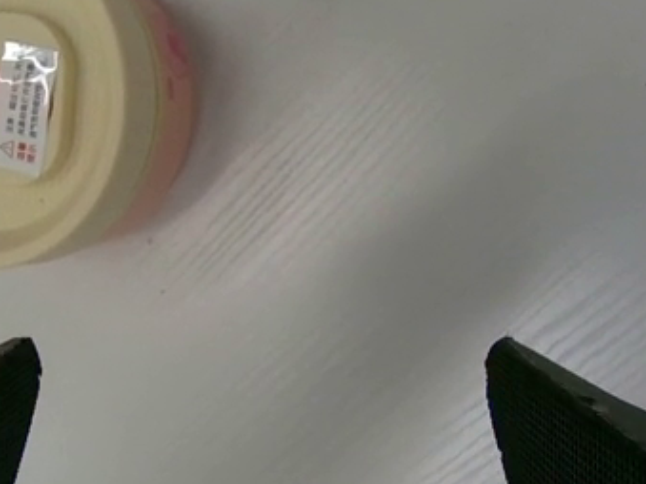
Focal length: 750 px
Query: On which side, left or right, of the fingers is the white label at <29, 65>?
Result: left
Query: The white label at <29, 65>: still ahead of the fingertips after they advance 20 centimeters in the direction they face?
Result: no
